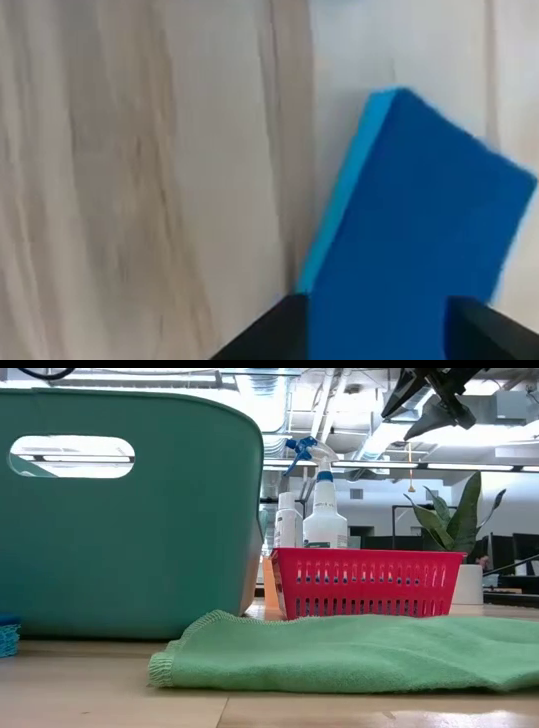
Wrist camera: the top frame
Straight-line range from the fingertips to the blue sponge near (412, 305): 44 mm.
